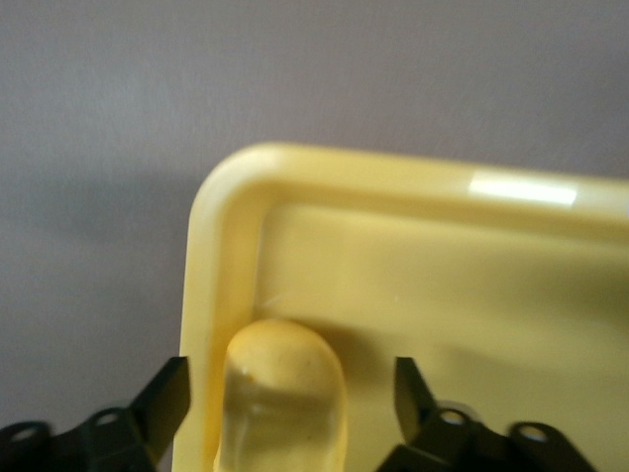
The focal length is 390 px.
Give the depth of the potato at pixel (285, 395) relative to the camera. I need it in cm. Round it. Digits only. 16
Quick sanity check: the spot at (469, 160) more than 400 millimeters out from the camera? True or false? false
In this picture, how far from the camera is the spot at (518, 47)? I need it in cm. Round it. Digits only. 17
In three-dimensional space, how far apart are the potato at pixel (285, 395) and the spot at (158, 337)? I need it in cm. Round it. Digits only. 9
